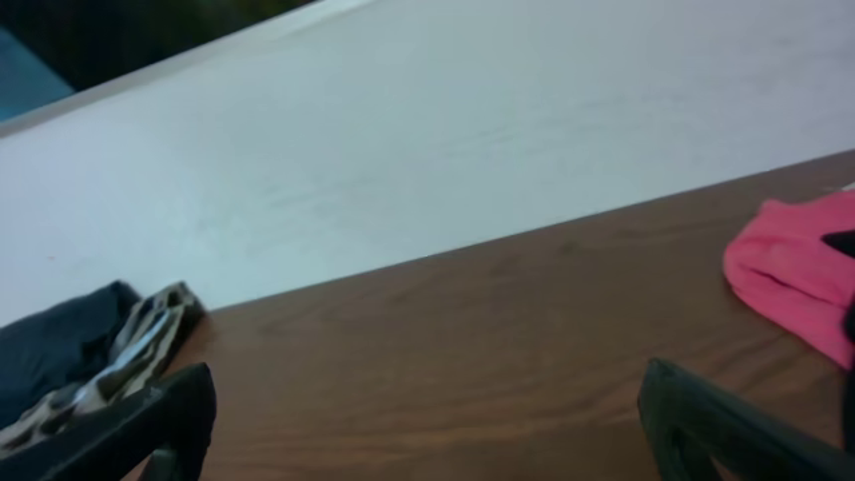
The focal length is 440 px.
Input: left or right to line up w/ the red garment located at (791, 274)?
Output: Right.
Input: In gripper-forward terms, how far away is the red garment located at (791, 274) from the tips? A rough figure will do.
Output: 260 mm.
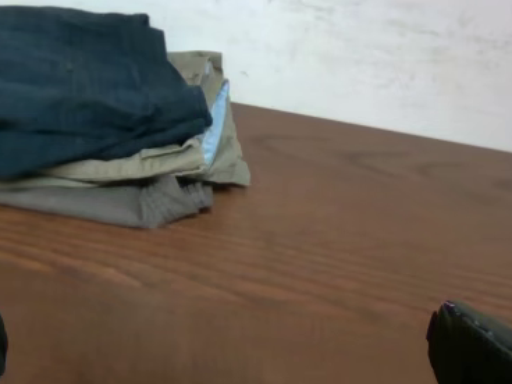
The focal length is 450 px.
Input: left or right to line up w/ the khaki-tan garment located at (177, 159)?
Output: Left.
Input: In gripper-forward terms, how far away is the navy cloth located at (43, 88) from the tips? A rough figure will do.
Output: 300 mm.
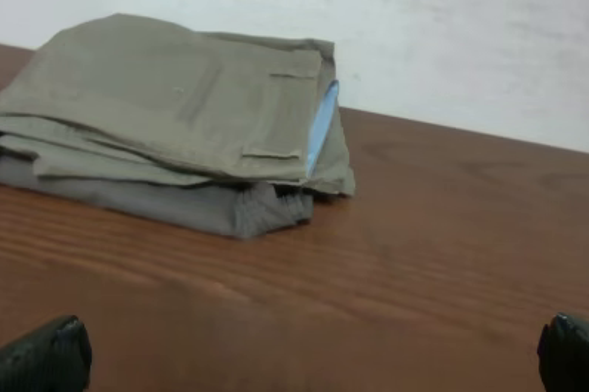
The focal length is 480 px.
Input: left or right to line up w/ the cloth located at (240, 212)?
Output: Left.
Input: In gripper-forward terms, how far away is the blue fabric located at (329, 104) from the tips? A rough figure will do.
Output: 402 mm.
